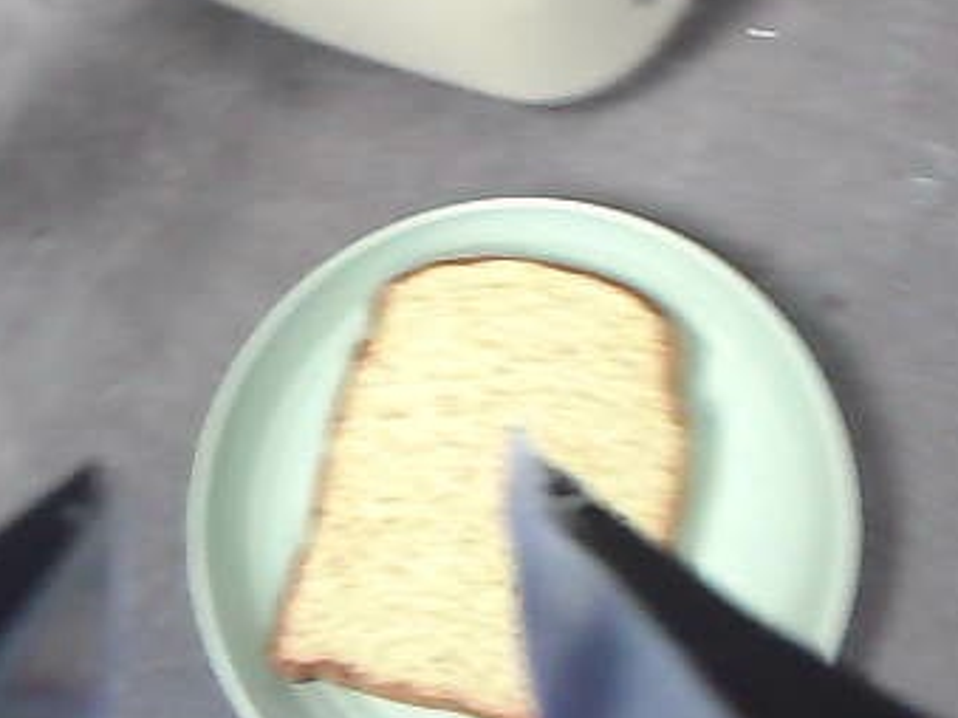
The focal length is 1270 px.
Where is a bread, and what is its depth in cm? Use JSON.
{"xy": [479, 349], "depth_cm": 40.9}
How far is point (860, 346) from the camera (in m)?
0.390
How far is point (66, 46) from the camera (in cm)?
56.2
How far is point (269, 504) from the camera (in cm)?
42.3
